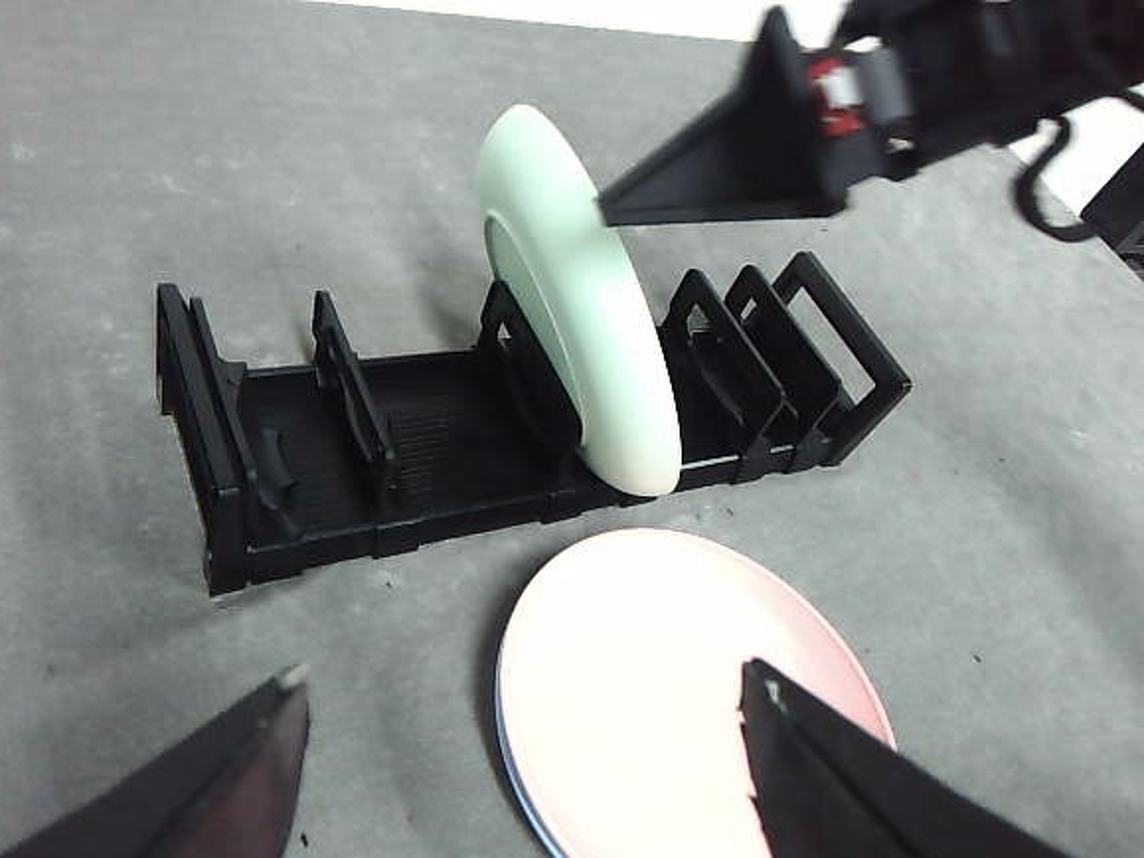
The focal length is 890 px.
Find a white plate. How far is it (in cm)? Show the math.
Pixel: (566, 267)
Edge pixels: (494, 125), (669, 490)
Size in pixels = √((669 - 494)² + (490 - 125)²) = 405 px
True size ≈ 17.6 cm
Depth = focal length · true size / size in pixels = 890 · 17.6 / 405 = 38.7 cm
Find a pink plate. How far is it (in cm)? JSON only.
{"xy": [633, 633], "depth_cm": 45.8}
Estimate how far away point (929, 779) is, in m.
0.09
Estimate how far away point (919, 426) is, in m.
0.64
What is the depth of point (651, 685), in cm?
44.4
